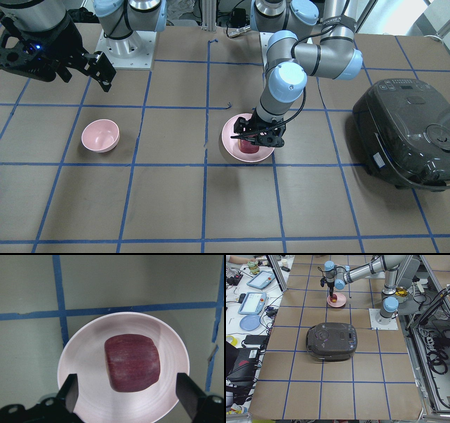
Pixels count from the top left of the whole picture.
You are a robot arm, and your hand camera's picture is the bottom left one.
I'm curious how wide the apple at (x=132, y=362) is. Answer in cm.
roughly 6.3cm

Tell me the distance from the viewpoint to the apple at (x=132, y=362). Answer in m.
roughly 0.184m

